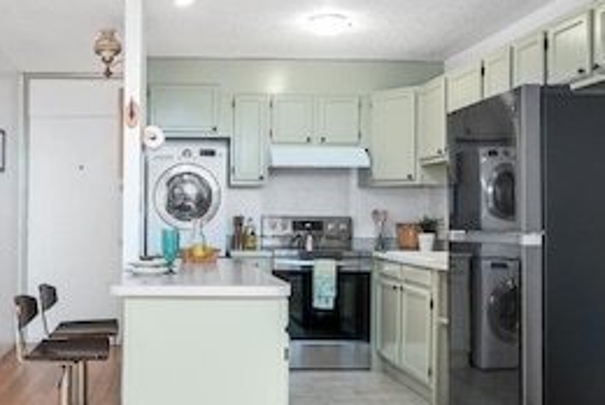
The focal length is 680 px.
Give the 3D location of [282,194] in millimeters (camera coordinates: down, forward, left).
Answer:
(-65, 5691, 205)

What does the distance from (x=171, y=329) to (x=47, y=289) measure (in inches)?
36.7

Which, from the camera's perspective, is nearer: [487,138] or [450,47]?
[487,138]

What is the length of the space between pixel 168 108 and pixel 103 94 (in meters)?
0.89

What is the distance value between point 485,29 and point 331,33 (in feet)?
3.49

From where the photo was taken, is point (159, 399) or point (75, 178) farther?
point (75, 178)

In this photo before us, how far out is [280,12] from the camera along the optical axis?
4.30m

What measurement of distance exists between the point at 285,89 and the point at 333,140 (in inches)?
22.3

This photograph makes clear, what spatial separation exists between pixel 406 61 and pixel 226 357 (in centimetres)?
380

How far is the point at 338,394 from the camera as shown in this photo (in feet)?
15.0

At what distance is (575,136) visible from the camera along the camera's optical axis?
3.07 metres

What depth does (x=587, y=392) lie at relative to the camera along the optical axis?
3068 millimetres

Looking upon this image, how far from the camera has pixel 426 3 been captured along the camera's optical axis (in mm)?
4293

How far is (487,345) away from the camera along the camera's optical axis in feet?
10.8

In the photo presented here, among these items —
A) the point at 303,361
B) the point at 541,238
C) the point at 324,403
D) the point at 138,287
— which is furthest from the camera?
the point at 303,361

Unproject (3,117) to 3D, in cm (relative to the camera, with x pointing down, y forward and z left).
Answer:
(-69, 509, 241)

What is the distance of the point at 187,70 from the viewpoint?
5.38m

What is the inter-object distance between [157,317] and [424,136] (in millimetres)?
3285

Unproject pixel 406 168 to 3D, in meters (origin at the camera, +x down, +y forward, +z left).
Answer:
(-0.25, 5.42, -0.73)

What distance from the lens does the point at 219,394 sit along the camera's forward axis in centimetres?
263

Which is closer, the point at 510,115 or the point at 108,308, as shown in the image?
the point at 510,115

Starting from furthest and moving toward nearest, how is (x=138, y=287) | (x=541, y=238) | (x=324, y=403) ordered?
(x=324, y=403)
(x=541, y=238)
(x=138, y=287)

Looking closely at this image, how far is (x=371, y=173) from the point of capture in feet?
18.5
